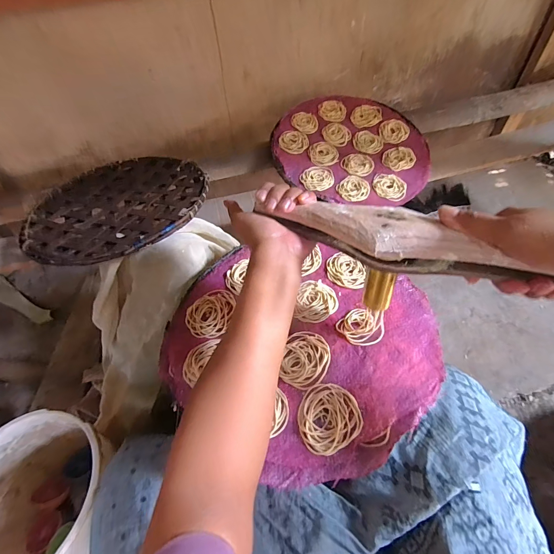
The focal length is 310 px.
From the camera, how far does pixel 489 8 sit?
2.785 feet

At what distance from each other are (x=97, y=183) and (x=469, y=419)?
2.634ft

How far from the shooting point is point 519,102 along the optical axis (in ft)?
2.721

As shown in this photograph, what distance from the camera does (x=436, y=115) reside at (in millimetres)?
793

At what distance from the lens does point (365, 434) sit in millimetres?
335

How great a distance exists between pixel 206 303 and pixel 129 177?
1.337 ft

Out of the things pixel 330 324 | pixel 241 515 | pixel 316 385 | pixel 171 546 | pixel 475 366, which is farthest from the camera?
pixel 475 366

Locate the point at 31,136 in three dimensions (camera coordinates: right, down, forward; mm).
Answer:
(-700, -402, 891)

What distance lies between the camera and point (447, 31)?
0.873 m

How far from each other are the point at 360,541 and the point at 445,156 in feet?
4.175

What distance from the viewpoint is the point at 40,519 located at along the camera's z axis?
555 millimetres

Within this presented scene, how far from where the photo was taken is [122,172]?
0.701 metres

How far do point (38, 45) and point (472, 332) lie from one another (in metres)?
1.278

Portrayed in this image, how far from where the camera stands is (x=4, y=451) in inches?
20.65

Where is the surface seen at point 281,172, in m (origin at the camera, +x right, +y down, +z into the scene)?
(0.010, -0.232, 0.693)

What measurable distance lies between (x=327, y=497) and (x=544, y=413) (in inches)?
23.72

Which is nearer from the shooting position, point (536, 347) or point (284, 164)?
point (284, 164)

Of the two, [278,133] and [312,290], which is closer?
[312,290]

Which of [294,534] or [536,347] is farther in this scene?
[536,347]

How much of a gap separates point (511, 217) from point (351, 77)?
0.869 meters

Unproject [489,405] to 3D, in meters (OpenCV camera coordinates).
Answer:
(0.298, 0.181, 0.438)

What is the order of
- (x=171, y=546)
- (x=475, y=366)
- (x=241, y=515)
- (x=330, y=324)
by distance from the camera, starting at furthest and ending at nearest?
(x=475, y=366) > (x=330, y=324) > (x=241, y=515) > (x=171, y=546)

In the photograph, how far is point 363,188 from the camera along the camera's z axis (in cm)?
66.7
